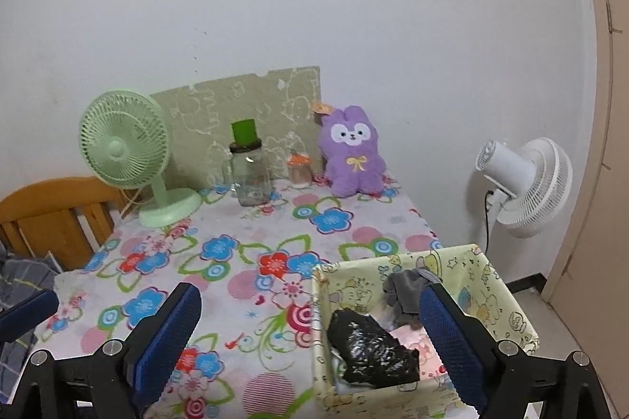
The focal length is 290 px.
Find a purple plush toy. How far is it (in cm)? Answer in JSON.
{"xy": [355, 169], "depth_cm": 62.1}
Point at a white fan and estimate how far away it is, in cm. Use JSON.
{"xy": [531, 179], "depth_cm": 59.2}
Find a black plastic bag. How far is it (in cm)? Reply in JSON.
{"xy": [373, 355], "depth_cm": 21.9}
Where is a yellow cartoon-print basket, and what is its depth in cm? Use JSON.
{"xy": [352, 284], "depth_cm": 30.9}
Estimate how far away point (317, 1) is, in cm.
56.9
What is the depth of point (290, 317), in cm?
36.7
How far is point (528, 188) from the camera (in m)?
0.599
